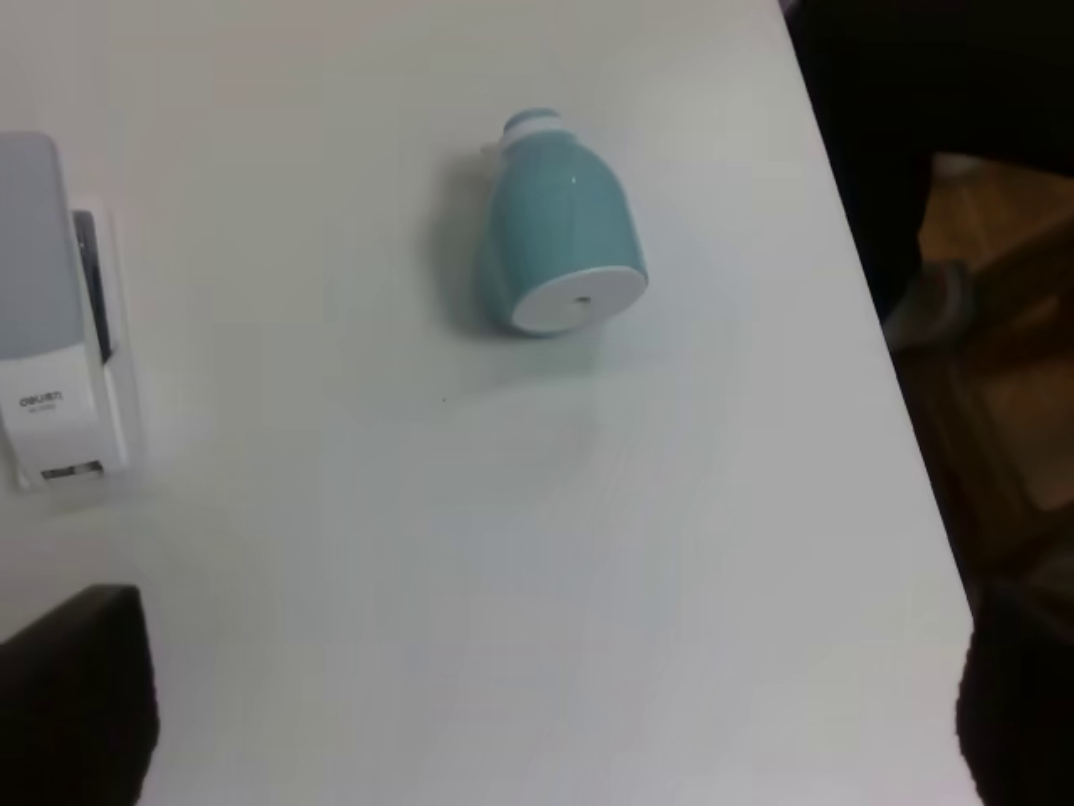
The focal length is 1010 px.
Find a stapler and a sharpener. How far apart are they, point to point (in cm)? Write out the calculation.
Stapler: at (52, 336), depth ≈ 39.0 cm
Sharpener: at (564, 244), depth ≈ 40.0 cm
Gap in the image plane ≈ 19.9 cm
Depth gap = 40.0 - 39.0 = 1.0 cm
Distance = sqrt(gap in the image plane^2 + depth gap^2) = sqrt(19.9^2 + 1.0^2) = 19.9 cm
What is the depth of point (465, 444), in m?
0.46
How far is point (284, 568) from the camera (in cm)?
43.3
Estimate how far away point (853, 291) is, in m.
0.51
